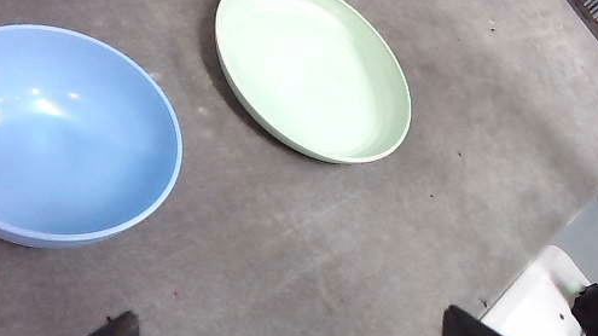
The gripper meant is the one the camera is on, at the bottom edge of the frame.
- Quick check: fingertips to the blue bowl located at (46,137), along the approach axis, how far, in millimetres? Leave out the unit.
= 225
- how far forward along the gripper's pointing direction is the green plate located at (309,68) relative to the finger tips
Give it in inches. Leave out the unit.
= 16.2
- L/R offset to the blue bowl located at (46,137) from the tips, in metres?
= left by 0.153
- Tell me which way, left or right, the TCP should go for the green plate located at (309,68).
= right
